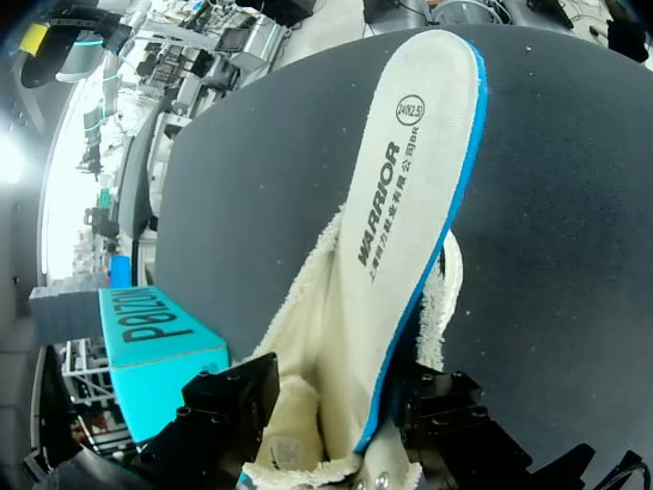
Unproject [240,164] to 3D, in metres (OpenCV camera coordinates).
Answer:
(-0.103, -0.099, 0.284)

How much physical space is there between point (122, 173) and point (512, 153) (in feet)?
9.141

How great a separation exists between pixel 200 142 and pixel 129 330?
0.328 metres

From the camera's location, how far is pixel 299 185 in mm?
218

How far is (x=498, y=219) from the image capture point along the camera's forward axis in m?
0.121

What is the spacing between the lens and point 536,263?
0.105 metres

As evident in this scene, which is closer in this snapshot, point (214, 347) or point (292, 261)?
point (292, 261)

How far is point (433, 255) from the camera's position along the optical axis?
70 mm

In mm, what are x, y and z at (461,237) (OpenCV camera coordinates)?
(80, -6, 135)

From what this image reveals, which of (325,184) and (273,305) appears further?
(273,305)

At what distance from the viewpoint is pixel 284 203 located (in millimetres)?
230

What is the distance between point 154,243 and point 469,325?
4.346 feet

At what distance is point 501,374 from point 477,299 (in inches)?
2.01

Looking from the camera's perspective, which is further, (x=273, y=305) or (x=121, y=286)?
(x=121, y=286)

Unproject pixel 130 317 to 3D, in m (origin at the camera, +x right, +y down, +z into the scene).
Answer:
(-0.305, 0.103, 0.293)

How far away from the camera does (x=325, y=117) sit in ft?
0.673

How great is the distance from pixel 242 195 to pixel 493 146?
0.251 m

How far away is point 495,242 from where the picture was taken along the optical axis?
0.121m

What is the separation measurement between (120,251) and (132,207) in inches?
23.03

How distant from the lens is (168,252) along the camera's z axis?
45.3 cm

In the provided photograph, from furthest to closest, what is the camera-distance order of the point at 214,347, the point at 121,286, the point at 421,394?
the point at 121,286 > the point at 214,347 > the point at 421,394

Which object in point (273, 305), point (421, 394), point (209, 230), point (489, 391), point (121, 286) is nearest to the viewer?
point (421, 394)

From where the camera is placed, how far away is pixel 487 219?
12.5 cm
